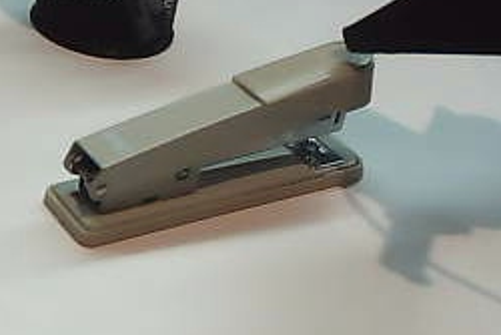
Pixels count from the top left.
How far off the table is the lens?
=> around 0.221 meters
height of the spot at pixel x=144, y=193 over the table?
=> around 0.015 meters
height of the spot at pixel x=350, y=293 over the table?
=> around 0.000 meters
